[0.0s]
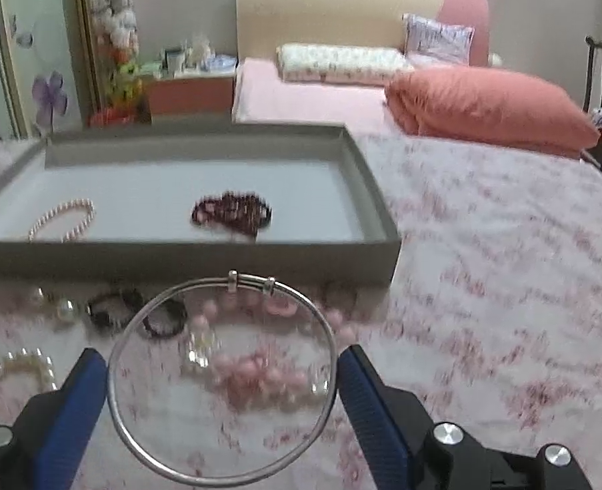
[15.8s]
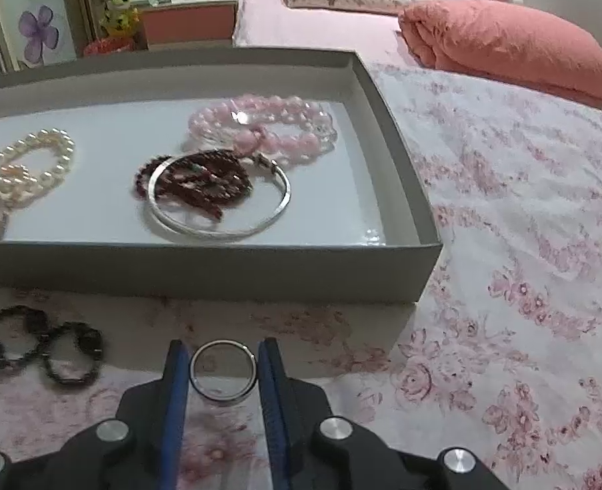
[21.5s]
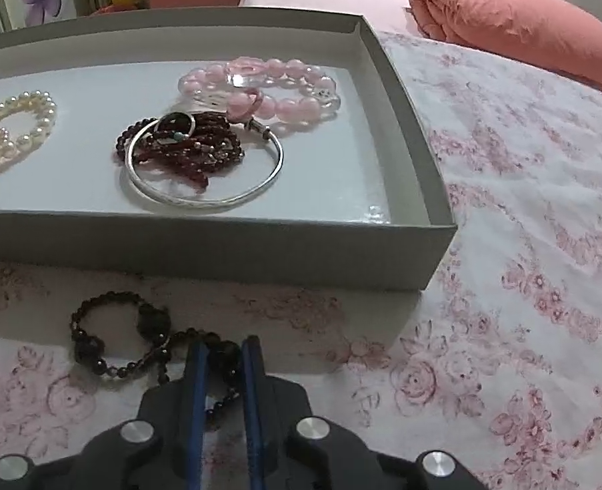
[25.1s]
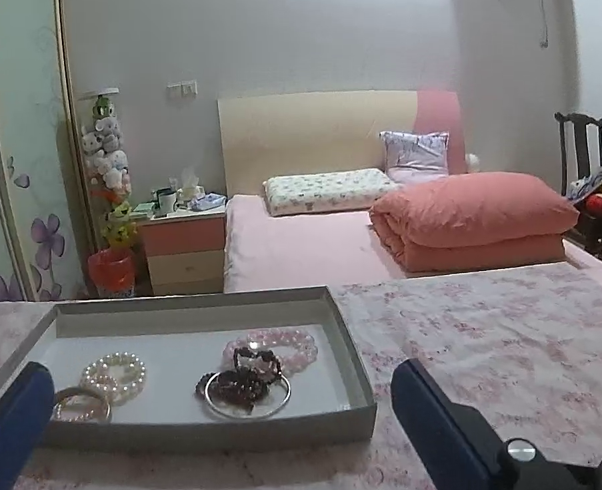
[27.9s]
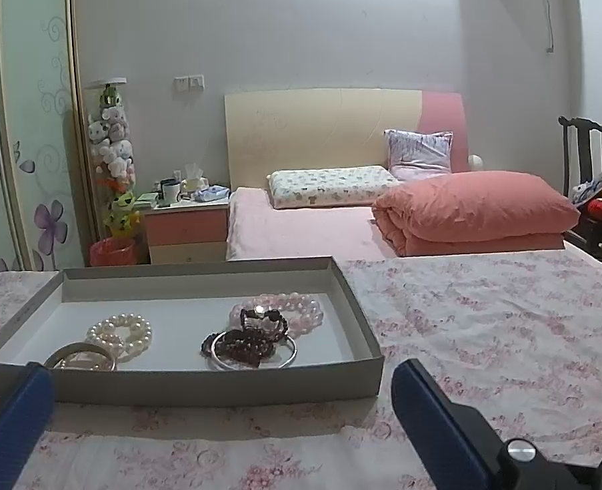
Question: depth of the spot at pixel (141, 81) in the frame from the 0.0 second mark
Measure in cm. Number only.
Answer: 190.6

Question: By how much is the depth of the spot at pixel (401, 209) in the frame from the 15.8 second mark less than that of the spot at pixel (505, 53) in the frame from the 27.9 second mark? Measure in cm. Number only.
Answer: 217.0

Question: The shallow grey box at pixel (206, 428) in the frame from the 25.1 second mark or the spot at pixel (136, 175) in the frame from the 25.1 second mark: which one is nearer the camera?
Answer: shallow grey box at pixel (206, 428) in the frame from the 25.1 second mark

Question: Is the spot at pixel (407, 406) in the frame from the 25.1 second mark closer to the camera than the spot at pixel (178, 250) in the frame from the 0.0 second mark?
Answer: yes

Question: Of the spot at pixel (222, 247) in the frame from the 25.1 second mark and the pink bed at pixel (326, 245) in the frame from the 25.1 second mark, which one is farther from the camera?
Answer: spot at pixel (222, 247) in the frame from the 25.1 second mark

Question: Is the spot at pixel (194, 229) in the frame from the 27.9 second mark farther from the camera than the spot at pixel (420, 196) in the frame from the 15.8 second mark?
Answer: yes

